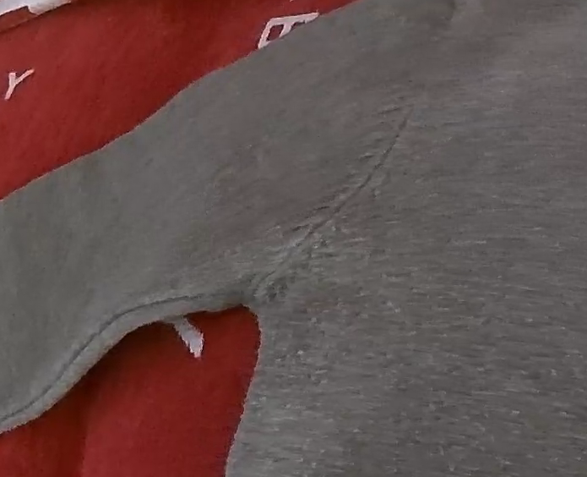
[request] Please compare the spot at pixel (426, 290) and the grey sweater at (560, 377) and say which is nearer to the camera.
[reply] The grey sweater at (560, 377).
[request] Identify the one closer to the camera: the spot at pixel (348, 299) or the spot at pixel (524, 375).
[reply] The spot at pixel (524, 375).
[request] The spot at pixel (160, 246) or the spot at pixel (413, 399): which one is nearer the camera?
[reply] The spot at pixel (413, 399).
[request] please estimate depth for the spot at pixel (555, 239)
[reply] 6.2 in.
